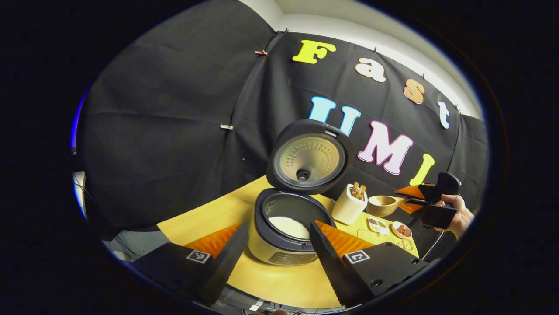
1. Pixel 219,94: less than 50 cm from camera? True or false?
False
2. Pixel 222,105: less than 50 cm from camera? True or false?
False
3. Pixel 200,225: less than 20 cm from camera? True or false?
False
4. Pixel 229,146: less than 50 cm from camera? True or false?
False
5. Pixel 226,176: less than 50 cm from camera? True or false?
False
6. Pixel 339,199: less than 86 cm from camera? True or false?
True
